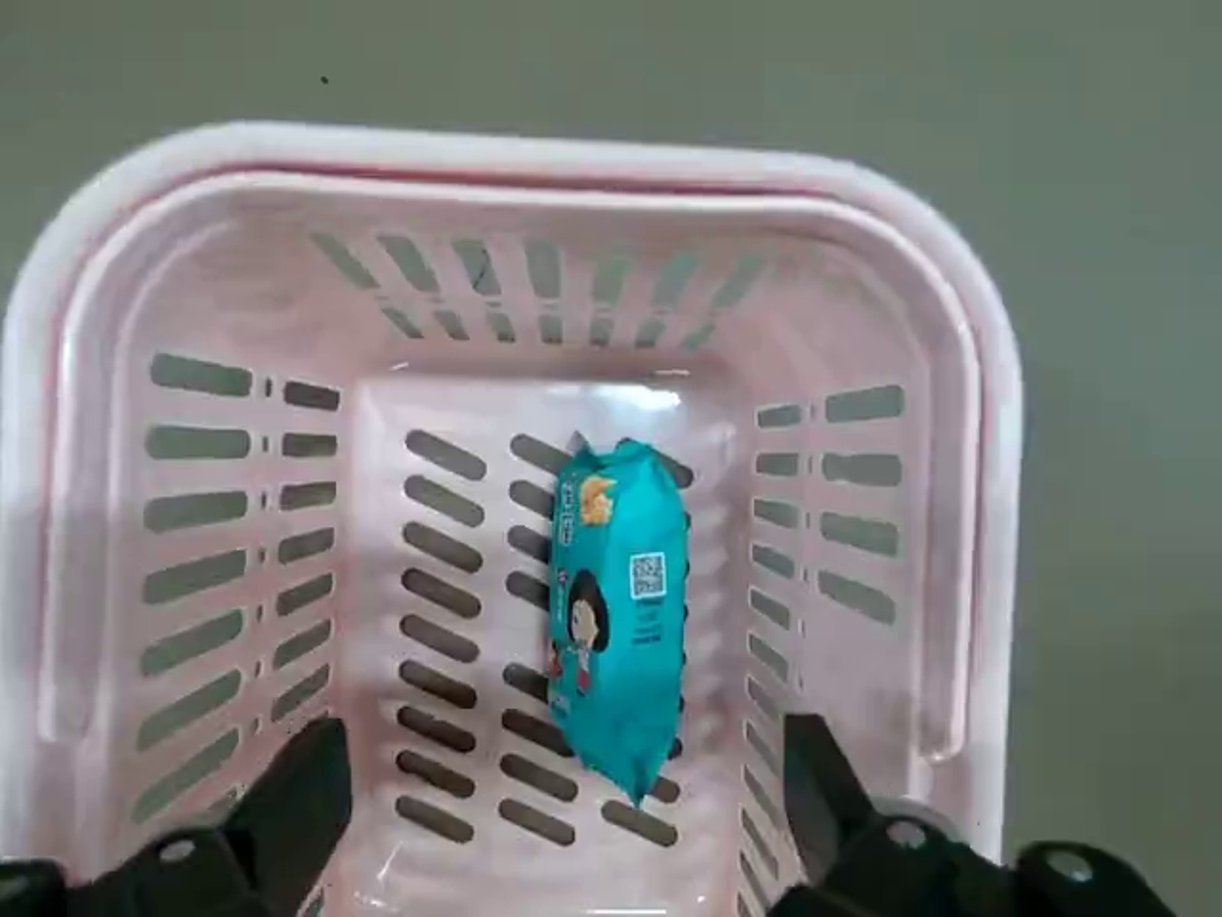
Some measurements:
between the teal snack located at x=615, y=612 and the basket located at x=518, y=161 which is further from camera the teal snack
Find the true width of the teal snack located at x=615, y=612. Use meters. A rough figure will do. ~0.05 m
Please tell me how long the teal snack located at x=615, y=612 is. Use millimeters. ~113 mm
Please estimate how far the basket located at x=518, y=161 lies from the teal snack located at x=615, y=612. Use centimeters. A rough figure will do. ~15 cm
